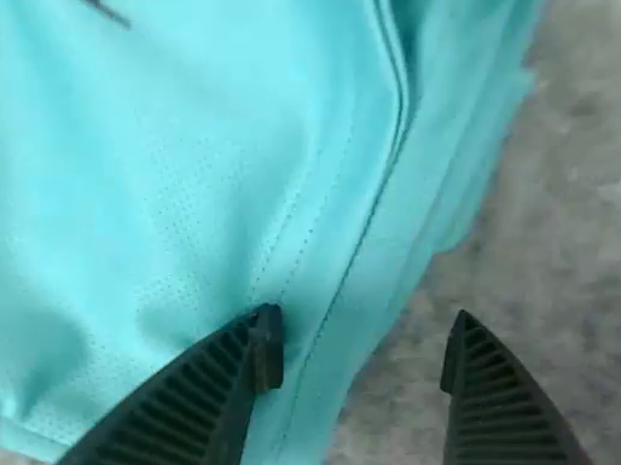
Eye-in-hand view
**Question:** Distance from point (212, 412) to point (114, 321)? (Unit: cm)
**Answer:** 4.3 cm.

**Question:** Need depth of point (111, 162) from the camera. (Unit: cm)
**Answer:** 12.5 cm.

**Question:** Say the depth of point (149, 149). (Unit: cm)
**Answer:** 12.5 cm.

